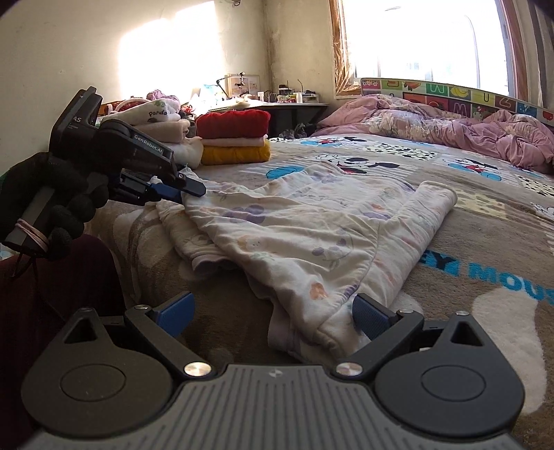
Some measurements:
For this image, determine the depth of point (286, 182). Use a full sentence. Along the camera's viewing axis, point (286, 182) is 38.4 centimeters out.
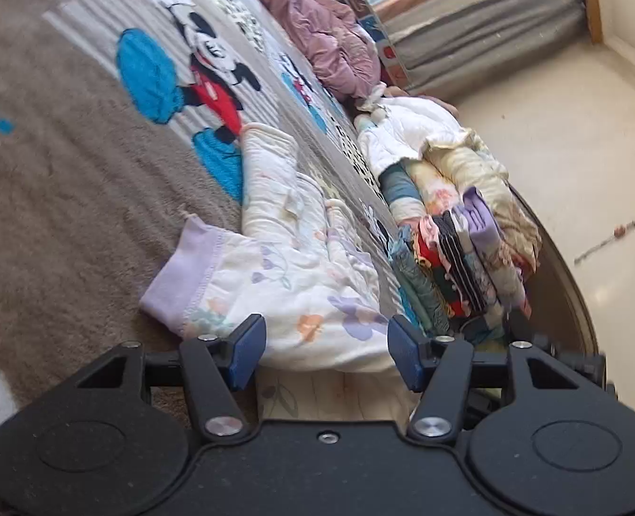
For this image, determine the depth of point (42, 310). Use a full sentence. Along the camera's viewing axis, point (42, 310) is 10.3 centimeters out.
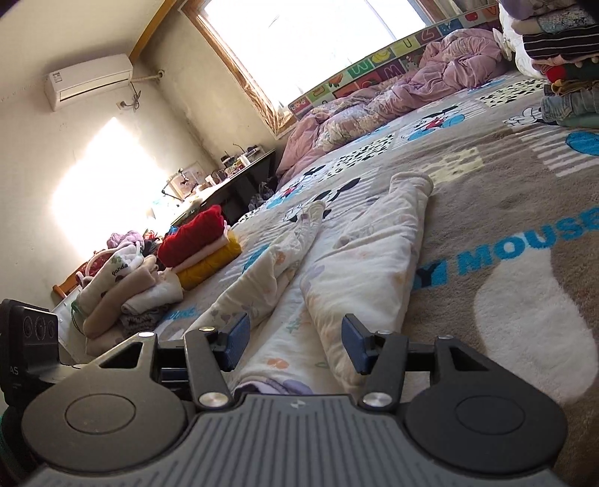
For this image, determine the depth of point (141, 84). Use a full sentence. Along the camera's viewing axis, point (141, 84) is 196.6 centimeters out.
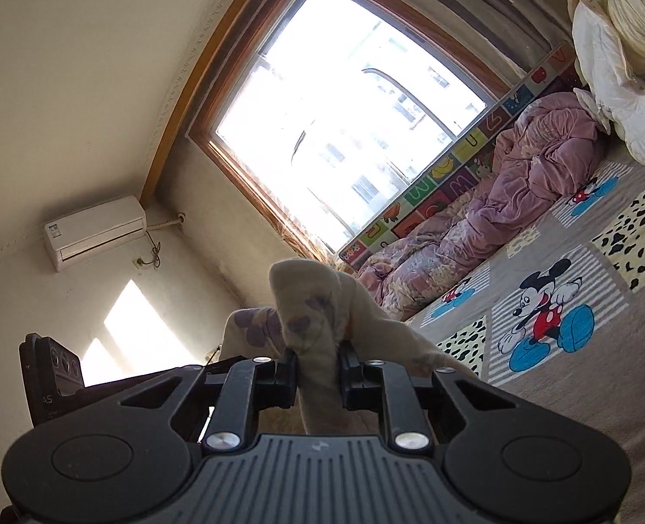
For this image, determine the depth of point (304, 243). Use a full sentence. Along the camera's viewing axis, point (304, 243) is 199.9 centimeters out.
